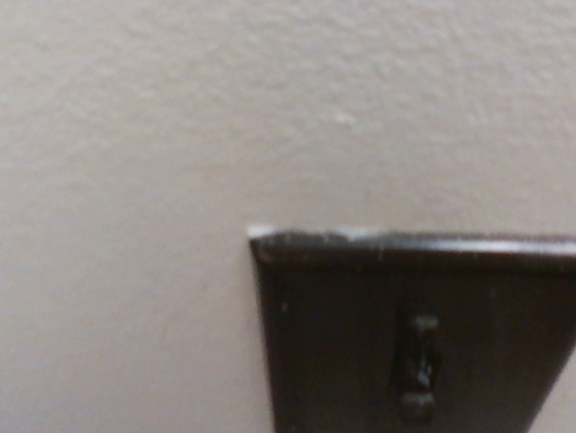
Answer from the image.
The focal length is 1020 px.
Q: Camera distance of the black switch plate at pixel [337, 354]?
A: Approx. 22.5 cm
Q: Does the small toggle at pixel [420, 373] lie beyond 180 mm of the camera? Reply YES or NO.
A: YES
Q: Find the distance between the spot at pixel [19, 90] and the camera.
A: Approx. 16.5 cm
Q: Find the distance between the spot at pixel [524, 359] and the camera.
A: Approx. 22.3 cm
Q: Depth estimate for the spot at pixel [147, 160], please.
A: Approx. 17.9 cm
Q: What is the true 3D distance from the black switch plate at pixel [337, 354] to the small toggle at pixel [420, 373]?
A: Approx. 1.8 cm
